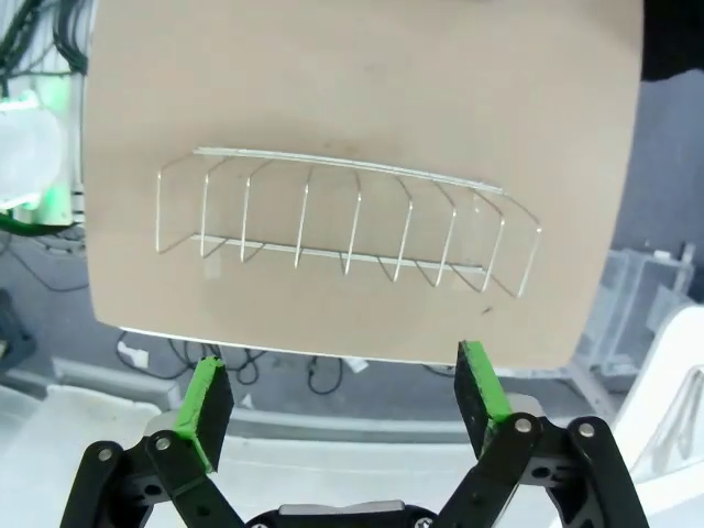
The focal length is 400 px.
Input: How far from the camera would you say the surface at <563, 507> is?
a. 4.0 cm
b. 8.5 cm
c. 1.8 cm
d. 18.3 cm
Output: b
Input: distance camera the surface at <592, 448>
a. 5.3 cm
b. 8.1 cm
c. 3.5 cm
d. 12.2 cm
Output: b
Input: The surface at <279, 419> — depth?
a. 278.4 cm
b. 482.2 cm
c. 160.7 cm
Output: c
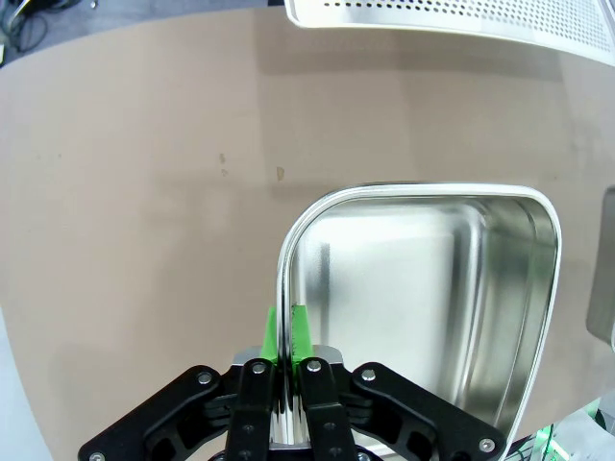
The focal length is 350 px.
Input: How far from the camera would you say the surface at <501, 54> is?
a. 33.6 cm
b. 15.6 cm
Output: a
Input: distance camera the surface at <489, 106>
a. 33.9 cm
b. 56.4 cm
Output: a
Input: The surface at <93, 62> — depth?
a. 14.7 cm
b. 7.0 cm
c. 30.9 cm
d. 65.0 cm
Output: c
